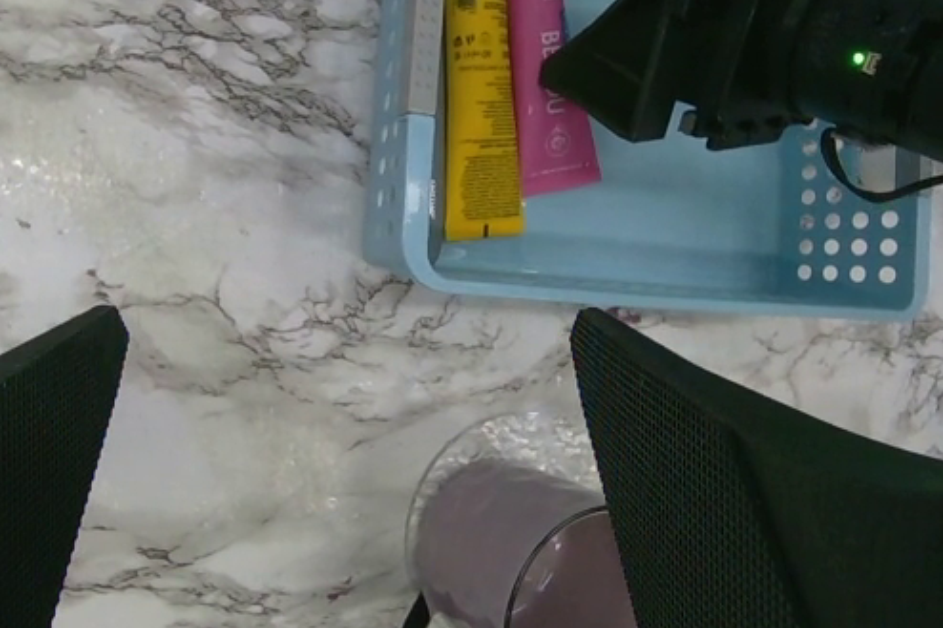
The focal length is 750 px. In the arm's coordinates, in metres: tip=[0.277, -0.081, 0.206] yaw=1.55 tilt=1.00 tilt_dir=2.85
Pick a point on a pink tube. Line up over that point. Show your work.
Pink tube: pixel (558, 159)
Spot straight below the gripper: (197, 303)
Gap right in the picture ~ 0.179 m
Gap up in the picture ~ 0.072 m
Picture right, in the arm's axes = (cos(yaw), sin(yaw)) = (cos(1.55), sin(1.55)) = (0.021, 1.000)
Picture up, in the arm's axes = (-sin(yaw), cos(yaw)) = (-1.000, 0.021)
Move = gap right * picture right + gap up * picture up = 0.179 * (0.021, 1.000) + 0.072 * (-1.000, 0.021) = (-0.068, 0.181) m
New position = tip + move = (0.277, -0.081) + (-0.068, 0.181) = (0.209, 0.100) m
Length of the move = sqrt((-0.068)**2 + 0.181**2) = 0.193 m
Lined up already (within 0.02 m)? 0.193 >= 0.02, so no
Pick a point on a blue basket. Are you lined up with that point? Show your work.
Blue basket: pixel (686, 226)
Spot straight below the gripper: (197, 303)
Gap right in the picture ~ 0.274 m
Gap up in the picture ~ 0.042 m
Picture right, in the arm's axes = (cos(yaw), sin(yaw)) = (cos(1.55), sin(1.55)) = (0.021, 1.000)
Picture up, in the arm's axes = (-sin(yaw), cos(yaw)) = (-1.000, 0.021)
Move = gap right * picture right + gap up * picture up = 0.274 * (0.021, 1.000) + 0.042 * (-1.000, 0.021) = (-0.036, 0.275) m
New position = tip + move = (0.277, -0.081) + (-0.036, 0.275) = (0.241, 0.194) m
Length of the move = sqrt((-0.036)**2 + 0.275**2) = 0.277 m
Lined up (within 0.02 m)? 0.277 >= 0.02, so no
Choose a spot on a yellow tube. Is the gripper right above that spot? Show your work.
Yellow tube: pixel (481, 144)
Spot straight below the gripper: (197, 303)
Gap right in the picture ~ 0.129 m
Gap up in the picture ~ 0.075 m
Picture right, in the arm's axes = (cos(yaw), sin(yaw)) = (cos(1.55), sin(1.55)) = (0.021, 1.000)
Picture up, in the arm's axes = (-sin(yaw), cos(yaw)) = (-1.000, 0.021)
Move = gap right * picture right + gap up * picture up = 0.129 * (0.021, 1.000) + 0.075 * (-1.000, 0.021) = (-0.072, 0.131) m
New position = tip + move = (0.277, -0.081) + (-0.072, 0.131) = (0.205, 0.050) m
Length of the move = sqrt((-0.072)**2 + 0.131**2) = 0.149 m
Lined up (within 0.02 m)? 0.149 >= 0.02, so no
